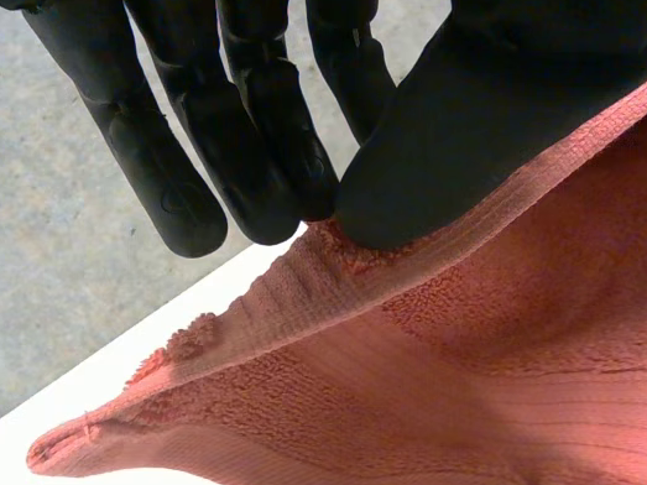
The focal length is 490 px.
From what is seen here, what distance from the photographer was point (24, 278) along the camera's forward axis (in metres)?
0.568

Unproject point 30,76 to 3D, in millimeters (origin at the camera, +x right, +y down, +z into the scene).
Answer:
(-327, -186, 540)

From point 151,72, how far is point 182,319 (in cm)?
29.7

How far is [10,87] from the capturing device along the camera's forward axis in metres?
0.535

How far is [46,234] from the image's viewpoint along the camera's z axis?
0.569 meters

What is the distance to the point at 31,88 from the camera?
0.542m

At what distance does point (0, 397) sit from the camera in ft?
1.894

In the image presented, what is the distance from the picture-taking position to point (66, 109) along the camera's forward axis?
1.827 ft

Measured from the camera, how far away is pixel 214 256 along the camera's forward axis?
0.639m

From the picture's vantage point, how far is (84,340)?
600 millimetres

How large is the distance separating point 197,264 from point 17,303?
0.212m

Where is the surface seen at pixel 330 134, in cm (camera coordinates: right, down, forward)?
(1.0, -14.9, 67.0)

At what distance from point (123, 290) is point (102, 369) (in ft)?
0.355

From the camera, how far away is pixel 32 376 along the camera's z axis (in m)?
0.586

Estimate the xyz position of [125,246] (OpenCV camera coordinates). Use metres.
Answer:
(-0.246, 0.006, 0.601)

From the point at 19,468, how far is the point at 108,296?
22.8cm
